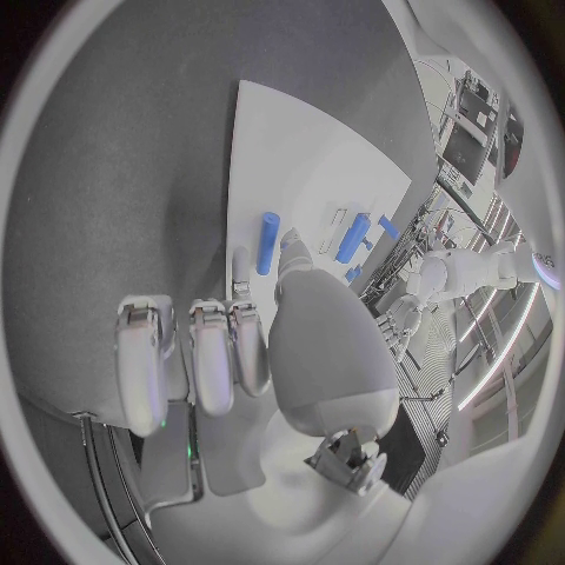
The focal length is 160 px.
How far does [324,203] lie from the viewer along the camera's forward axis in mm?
156

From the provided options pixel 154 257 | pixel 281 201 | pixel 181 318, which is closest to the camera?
pixel 154 257

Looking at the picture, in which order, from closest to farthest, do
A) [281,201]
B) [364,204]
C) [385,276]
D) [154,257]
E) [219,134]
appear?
[219,134], [154,257], [281,201], [364,204], [385,276]

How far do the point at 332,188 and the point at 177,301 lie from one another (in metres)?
0.18

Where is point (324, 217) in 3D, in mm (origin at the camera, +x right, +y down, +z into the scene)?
(54, -60, 171)

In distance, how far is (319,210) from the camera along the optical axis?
0.16 metres

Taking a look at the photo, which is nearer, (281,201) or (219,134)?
(219,134)

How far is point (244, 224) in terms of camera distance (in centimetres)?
12.3

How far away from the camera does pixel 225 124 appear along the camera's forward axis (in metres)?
0.07

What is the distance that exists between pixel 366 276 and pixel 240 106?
63.0 centimetres

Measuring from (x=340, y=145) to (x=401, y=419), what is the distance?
1.52 m

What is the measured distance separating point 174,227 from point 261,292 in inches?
4.84

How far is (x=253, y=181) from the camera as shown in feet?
0.34

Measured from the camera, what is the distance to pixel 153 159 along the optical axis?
0.06 metres

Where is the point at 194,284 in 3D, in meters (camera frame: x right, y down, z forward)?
(-0.079, 0.002, 0.140)

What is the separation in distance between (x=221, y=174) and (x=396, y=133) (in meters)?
0.23

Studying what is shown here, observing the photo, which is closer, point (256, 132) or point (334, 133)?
point (256, 132)

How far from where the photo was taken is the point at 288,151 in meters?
0.10

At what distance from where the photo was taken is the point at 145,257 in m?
0.09

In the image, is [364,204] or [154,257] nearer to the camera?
[154,257]

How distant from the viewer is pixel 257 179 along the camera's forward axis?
0.10m

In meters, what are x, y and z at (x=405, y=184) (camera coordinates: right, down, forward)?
(0.274, -0.168, 0.248)

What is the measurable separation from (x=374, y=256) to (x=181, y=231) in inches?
20.50
